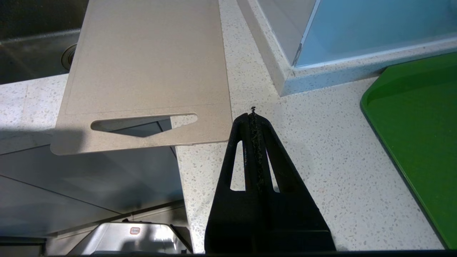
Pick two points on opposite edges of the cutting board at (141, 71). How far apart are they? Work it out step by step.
Actual size: about 25.0 cm
Endpoints: (68, 78), (225, 65)
Apparent size = sqrt((225 - 68)^2 + (78 - 65)^2) = 158 px
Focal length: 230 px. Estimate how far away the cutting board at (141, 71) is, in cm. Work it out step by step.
Distance from the camera = focal length * actual size / apparent size = 230 * 25.0 / 158 = 36.4 cm
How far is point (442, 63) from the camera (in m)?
0.40
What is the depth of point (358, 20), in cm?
28.3
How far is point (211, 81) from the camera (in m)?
0.37
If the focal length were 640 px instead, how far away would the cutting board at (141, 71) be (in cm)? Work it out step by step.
Distance from the camera = focal length * actual size / apparent size = 640 * 25.0 / 158 = 101.3 cm
